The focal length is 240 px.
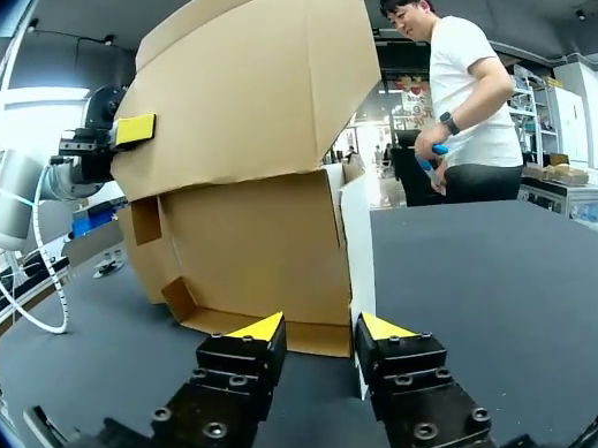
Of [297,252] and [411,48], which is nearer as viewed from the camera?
[297,252]

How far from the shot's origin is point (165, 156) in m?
0.165

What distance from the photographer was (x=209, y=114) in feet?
0.474

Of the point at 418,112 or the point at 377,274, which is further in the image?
the point at 418,112

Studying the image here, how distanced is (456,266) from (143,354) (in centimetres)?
36.7

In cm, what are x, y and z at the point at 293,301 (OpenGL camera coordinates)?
(-0.6, -7.0, -21.2)

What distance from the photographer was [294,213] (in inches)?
7.15

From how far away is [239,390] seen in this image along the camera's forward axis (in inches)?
2.44

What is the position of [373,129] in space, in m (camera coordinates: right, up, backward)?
(1.033, 1.350, -3.143)

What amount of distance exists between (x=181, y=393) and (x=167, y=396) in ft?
0.426

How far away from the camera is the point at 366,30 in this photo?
0.309 feet

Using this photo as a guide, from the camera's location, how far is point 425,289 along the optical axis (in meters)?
0.221

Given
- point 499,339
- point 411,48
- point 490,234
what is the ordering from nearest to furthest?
point 499,339, point 490,234, point 411,48

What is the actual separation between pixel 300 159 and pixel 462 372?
0.173 meters

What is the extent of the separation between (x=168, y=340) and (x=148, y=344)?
0.027m

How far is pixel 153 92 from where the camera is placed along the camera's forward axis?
0.166 meters

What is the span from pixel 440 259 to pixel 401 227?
161mm

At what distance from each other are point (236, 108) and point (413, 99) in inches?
129.43

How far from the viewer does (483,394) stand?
0.288 feet

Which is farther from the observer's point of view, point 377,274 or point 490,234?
point 490,234

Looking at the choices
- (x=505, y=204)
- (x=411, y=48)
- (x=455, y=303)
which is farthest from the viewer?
(x=411, y=48)

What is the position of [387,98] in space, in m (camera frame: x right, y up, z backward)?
(1.114, 1.654, -2.712)

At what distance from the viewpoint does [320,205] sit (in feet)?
0.564
